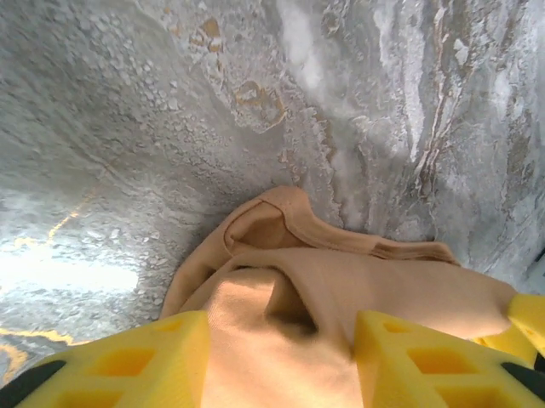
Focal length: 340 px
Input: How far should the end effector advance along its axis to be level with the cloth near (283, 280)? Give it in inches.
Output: roughly 0.7 in
